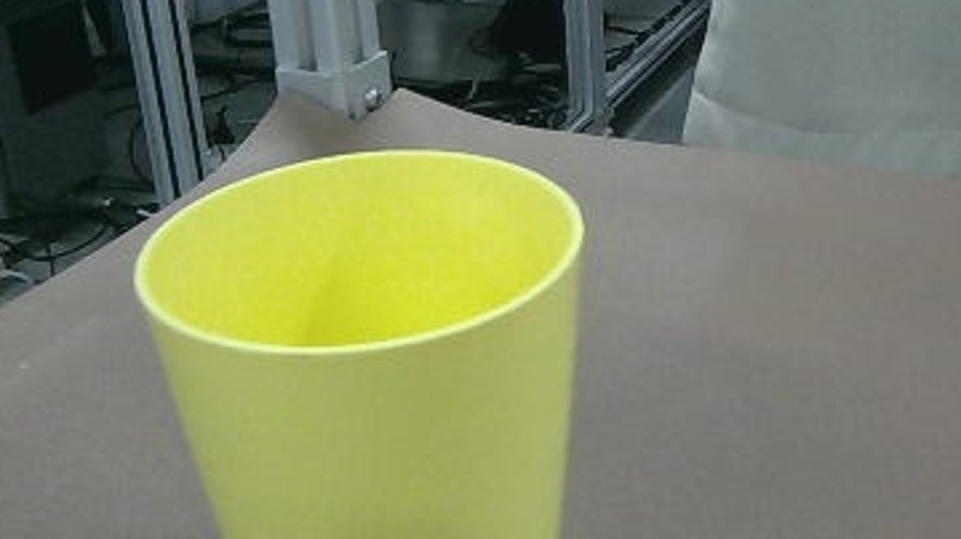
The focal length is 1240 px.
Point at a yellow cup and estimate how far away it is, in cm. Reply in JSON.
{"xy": [364, 316], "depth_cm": 26.5}
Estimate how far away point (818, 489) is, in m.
0.293
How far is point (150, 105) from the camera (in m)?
1.361
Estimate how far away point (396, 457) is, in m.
0.201
